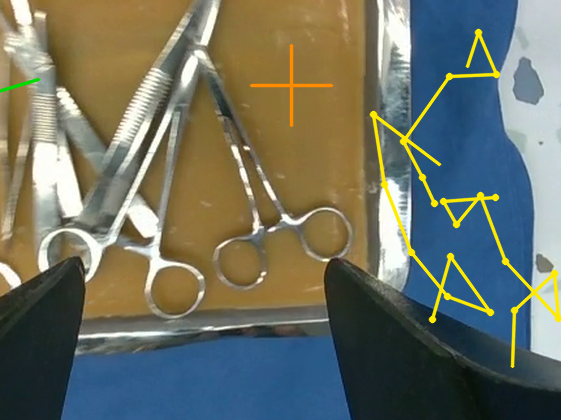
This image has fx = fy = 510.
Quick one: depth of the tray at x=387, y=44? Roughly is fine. 21 cm
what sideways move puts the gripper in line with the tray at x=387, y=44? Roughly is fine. 7 cm right
